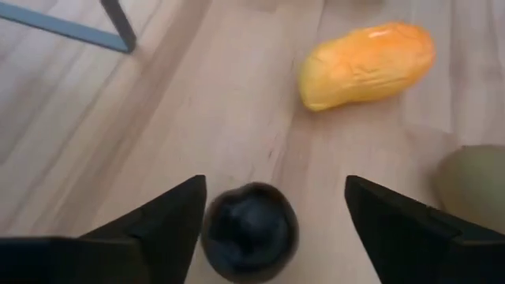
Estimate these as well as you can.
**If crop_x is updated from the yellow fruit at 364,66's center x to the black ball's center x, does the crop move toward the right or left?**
Left

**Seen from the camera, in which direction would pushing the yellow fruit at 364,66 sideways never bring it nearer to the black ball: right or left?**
Right

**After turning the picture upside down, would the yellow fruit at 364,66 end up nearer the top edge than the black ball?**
No

